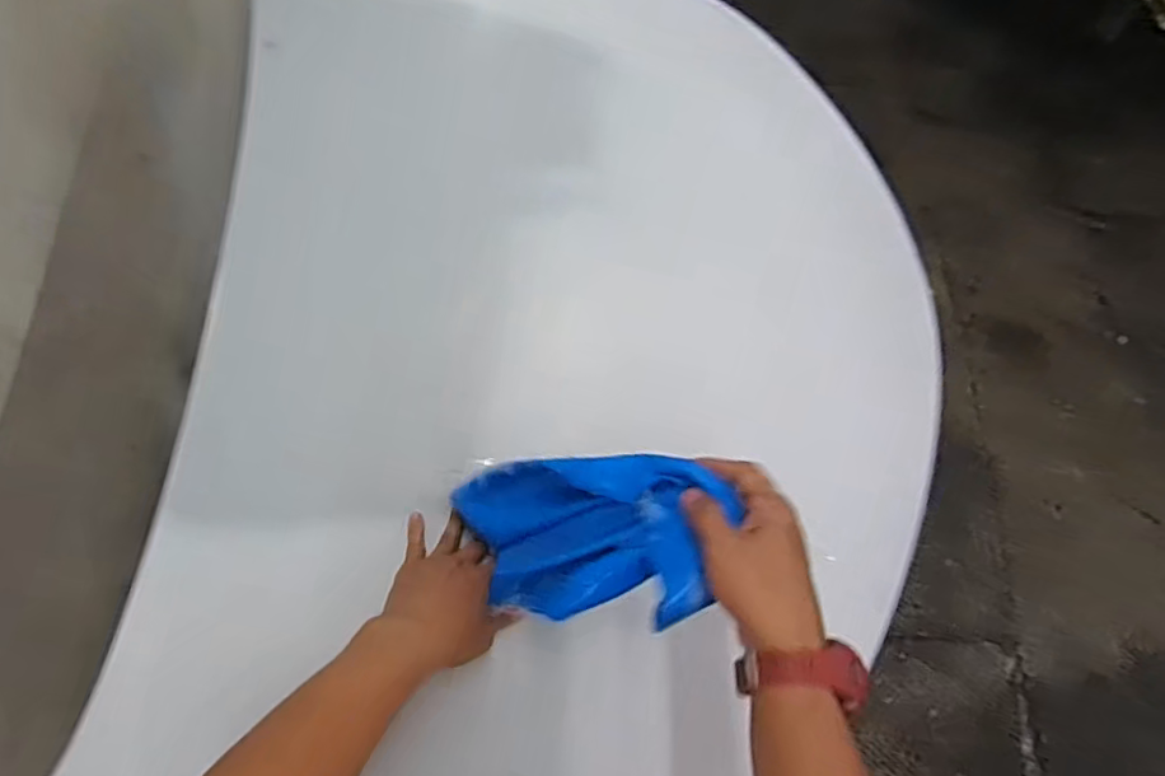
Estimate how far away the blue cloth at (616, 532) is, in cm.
59.1
